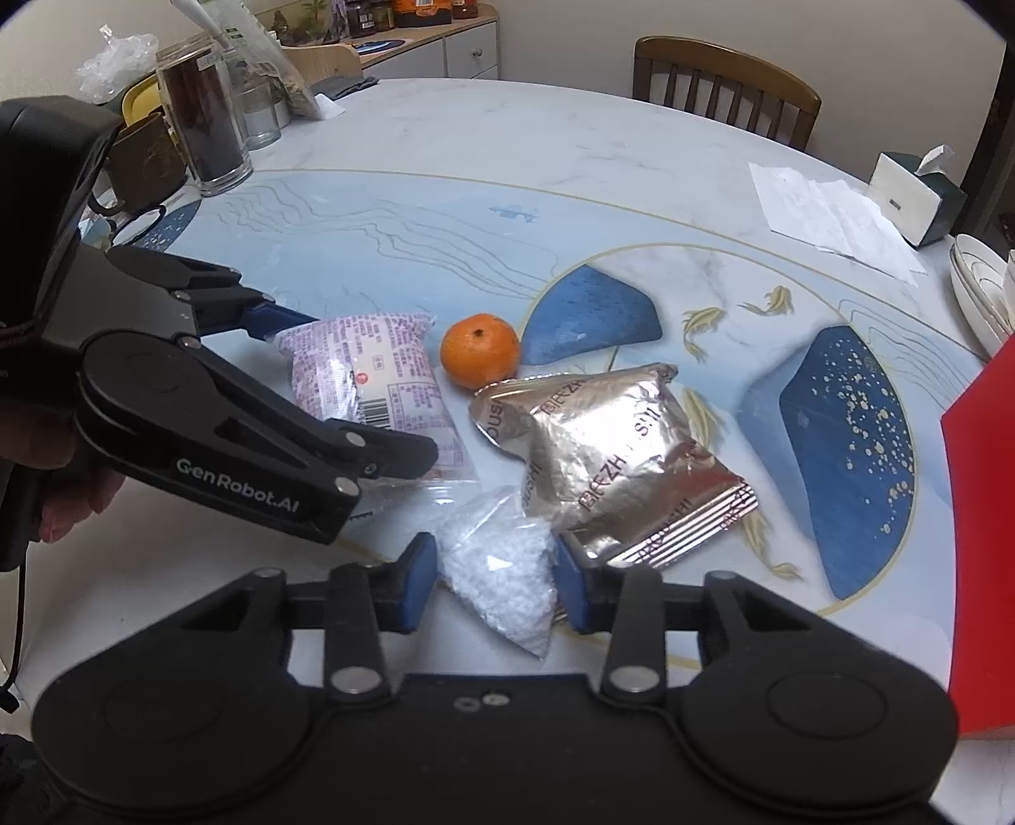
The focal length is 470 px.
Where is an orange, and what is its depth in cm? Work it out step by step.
Location: (481, 350)
Opposite edges: (443, 364), (517, 337)
Size in pixels = √((517 - 443)² + (364 - 337)²) = 79 px
Real size ≈ 3.7 cm
Distance from the camera = focal length · real size / size in pixels = 470 · 3.7 / 79 = 22.0 cm
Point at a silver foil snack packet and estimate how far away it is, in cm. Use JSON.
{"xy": [618, 474], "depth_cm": 16.9}
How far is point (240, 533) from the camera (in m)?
0.192
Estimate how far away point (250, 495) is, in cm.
10.5
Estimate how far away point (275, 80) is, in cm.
41.7
